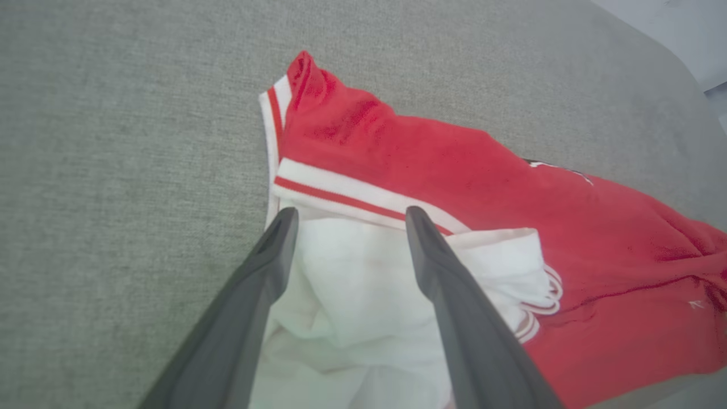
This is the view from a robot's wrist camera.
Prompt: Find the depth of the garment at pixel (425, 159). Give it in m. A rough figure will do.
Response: 0.16 meters from the camera.

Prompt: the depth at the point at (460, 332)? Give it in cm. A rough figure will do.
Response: Somewhere near 6 centimeters.

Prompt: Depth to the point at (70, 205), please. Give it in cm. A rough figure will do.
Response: Roughly 11 centimeters from the viewpoint.

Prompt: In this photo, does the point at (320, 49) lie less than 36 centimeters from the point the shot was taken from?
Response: Yes

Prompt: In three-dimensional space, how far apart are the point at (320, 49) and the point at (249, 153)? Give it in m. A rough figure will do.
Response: About 0.08 meters apart.

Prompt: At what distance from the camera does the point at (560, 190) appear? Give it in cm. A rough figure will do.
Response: Roughly 18 centimeters from the viewpoint.

